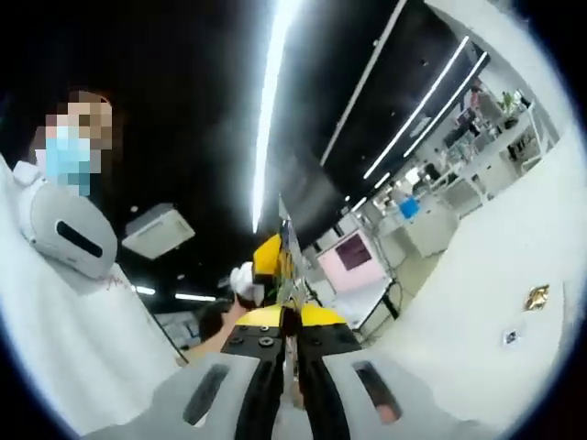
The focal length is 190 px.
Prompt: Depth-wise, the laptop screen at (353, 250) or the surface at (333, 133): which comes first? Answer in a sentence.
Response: Measured from the camera, the closer of the laptop screen at (353, 250) and the surface at (333, 133) is the laptop screen at (353, 250).

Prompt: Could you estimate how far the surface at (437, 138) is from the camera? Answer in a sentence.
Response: The range from the camera to the surface at (437, 138) is 3.82 m.

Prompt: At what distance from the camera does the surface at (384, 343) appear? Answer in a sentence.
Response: Seen from the camera, the surface at (384, 343) lies at a depth of 0.48 m.

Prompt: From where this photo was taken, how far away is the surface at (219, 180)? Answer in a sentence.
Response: Looking through the camera, the surface at (219, 180) is about 2.63 m away.

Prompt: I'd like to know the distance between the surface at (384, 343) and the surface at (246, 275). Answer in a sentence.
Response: From the surface at (384, 343) to the surface at (246, 275) it is 0.52 m.

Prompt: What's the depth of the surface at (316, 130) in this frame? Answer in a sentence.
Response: The camera is separated from the surface at (316, 130) by 2.94 m.

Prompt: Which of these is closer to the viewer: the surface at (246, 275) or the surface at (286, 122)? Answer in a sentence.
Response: Comparing the surface at (246, 275) with the surface at (286, 122), the nearer to the camera is the surface at (246, 275).

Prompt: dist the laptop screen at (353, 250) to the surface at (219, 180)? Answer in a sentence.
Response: Between the laptop screen at (353, 250) and the surface at (219, 180), the distance is 2.38 m.

